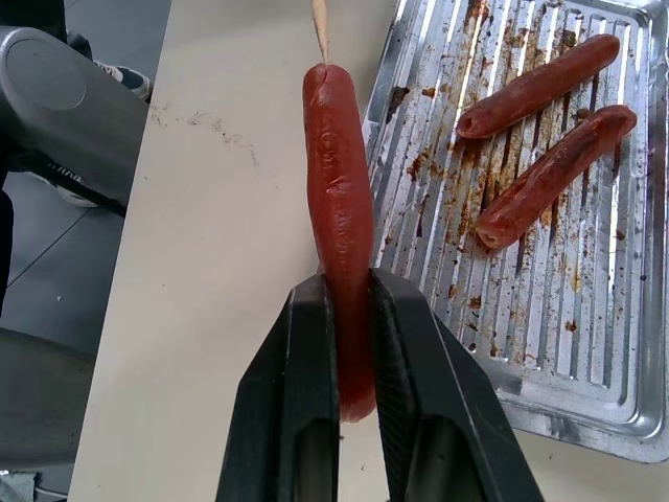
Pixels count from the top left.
Query: How far from the camera would you say the reddish-brown sausage at 340,209 is?
A) 35.4 inches B) 7.7 inches C) 16.5 inches D) 3.6 inches
Result: D
Query: What's the camera depth reading for pixel 512,396?
A) 6.2 inches B) 3.0 inches
Result: A
Query: I want to know how far pixel 343,382 is from the camera.
A) 1.5 inches B) 3.5 inches C) 1.0 inches D) 2.3 inches
Result: B
Query: Pick the nearer of pixel 361,344 and pixel 575,256.
A) pixel 575,256 B) pixel 361,344
Result: B
Query: Is it pixel 619,172 or pixel 325,431 that's farther from the camera?
A) pixel 619,172 B) pixel 325,431
Result: A
Query: need distance the reddish-brown sausage at 340,209 to pixel 512,396
A) 3.2 inches B) 4.6 inches
Result: B
Query: how far away is pixel 189,342 from the camera in this shot
A) 3.7 inches B) 2.2 inches C) 6.2 inches
Result: C
Query: Taking depth into account, what's the distance between pixel 325,431 and pixel 343,382 (inches)?
Result: 1.2 inches.
